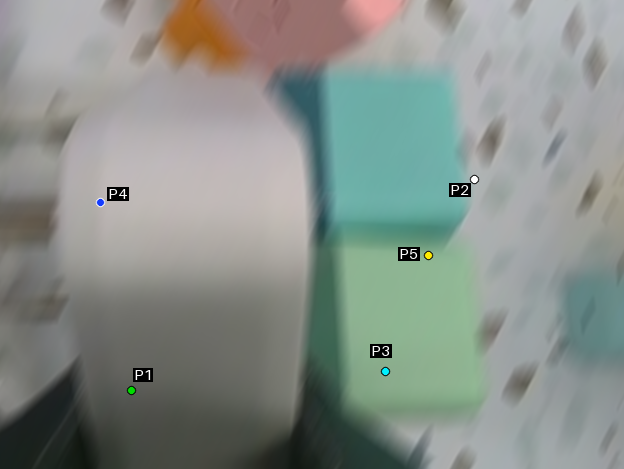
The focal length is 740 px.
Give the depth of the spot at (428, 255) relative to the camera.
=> roughly 16.9 centimetres
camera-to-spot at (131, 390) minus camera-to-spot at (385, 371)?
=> roughly -6.4 centimetres
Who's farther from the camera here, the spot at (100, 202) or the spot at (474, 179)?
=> the spot at (474, 179)
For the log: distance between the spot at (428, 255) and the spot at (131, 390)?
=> roughly 9.1 centimetres
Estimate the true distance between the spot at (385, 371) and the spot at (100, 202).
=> roughly 9.2 centimetres
